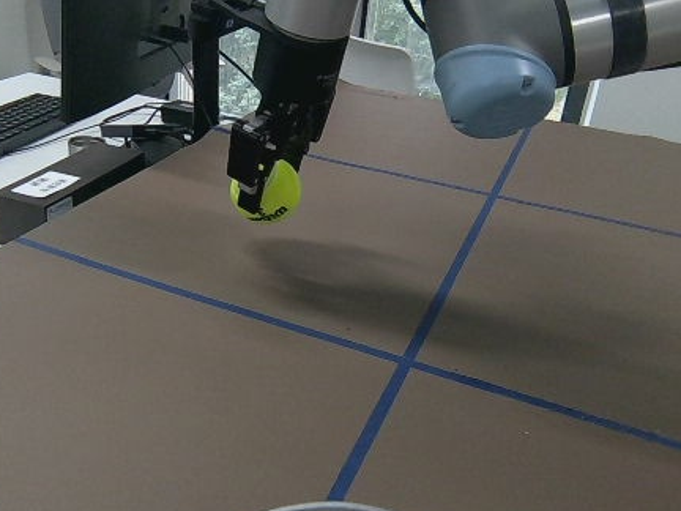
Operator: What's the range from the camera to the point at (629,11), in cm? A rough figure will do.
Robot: 51 cm
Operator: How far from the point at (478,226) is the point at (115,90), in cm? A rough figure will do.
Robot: 53 cm
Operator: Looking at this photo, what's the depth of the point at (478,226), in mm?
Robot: 838 mm
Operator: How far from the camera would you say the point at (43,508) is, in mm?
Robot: 413 mm
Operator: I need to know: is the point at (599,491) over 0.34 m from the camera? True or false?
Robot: true
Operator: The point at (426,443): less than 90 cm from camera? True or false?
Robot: true
